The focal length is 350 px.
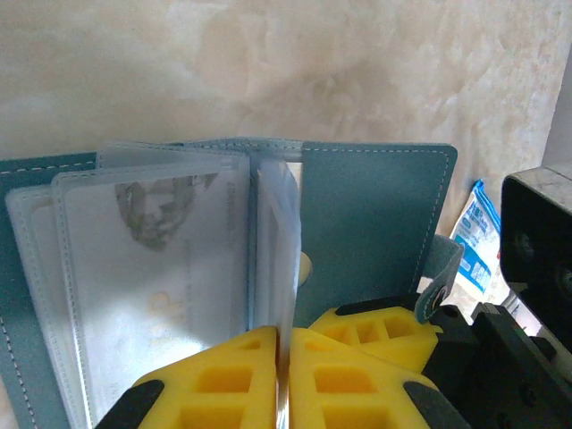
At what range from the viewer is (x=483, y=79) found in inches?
10.46

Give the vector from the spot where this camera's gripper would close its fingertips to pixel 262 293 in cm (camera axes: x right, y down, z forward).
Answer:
(-0.7, -0.8, 2.9)

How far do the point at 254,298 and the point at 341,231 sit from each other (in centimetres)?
4.2

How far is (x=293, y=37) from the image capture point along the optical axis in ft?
0.450

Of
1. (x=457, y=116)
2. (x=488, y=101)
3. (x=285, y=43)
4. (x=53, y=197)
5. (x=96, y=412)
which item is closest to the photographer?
(x=53, y=197)

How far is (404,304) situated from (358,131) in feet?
0.289

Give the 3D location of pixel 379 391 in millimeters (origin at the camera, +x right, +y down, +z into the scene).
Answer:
(17, 31, 61)

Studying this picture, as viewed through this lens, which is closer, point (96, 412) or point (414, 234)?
point (96, 412)

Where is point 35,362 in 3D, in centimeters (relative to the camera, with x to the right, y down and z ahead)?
(-7.1, 4.2, 10.1)

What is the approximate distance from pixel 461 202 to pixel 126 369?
0.925 feet

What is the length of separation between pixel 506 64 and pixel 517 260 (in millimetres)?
257

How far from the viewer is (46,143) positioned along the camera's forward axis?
92mm

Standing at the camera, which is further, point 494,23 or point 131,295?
point 494,23

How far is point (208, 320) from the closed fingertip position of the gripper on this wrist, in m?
0.042

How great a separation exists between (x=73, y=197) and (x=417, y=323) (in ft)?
0.396

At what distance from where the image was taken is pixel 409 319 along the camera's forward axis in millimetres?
133

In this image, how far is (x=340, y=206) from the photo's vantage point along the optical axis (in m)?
0.128

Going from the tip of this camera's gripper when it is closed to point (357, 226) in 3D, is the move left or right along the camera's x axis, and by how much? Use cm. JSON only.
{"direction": "right", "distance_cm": 2.9}

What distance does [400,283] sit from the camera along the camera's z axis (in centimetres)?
15.6

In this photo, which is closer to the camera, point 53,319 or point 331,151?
point 53,319

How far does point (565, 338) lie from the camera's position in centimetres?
9.7

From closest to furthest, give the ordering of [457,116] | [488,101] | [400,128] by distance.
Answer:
1. [400,128]
2. [457,116]
3. [488,101]

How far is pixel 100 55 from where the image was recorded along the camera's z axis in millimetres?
95

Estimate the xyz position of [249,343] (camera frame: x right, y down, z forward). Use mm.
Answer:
(-7, 29, 80)

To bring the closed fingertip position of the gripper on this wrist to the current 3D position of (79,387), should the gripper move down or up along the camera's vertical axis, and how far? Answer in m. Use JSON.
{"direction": "down", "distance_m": 0.019}

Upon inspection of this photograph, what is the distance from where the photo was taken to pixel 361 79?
0.560 ft

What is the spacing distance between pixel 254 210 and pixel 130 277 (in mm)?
45
